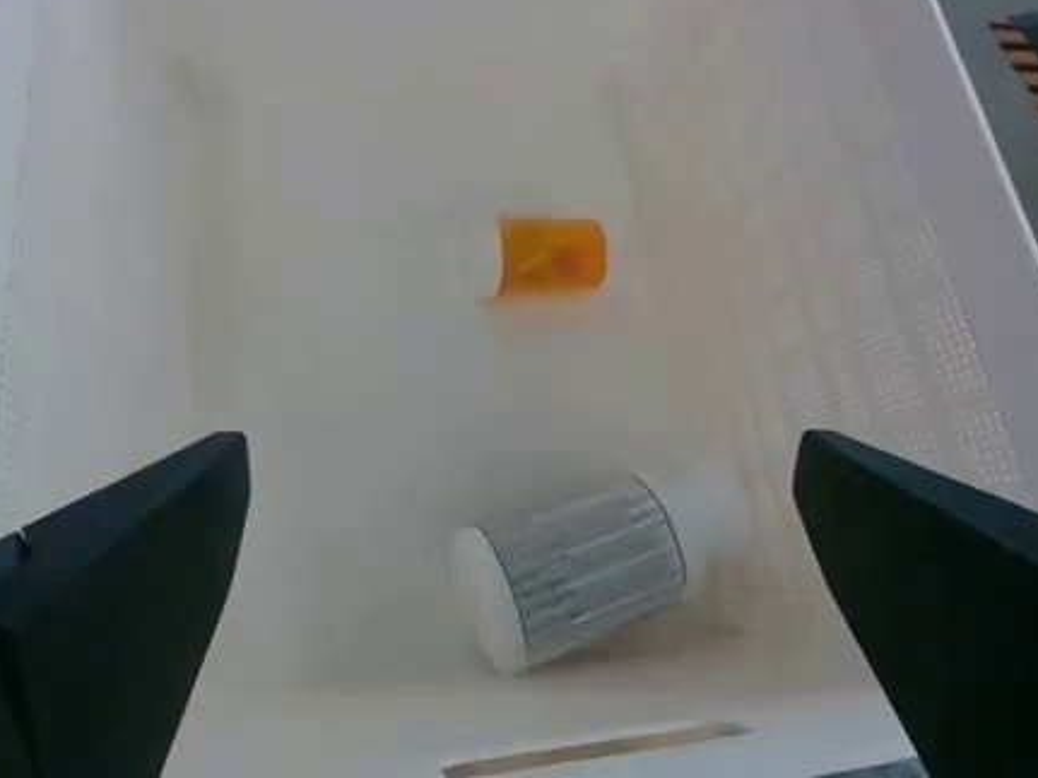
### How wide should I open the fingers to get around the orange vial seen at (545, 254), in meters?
0.040 m

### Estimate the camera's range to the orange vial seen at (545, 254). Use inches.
16.1 in

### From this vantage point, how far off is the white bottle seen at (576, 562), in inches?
12.5 in

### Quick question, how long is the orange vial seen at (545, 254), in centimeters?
5.7 cm

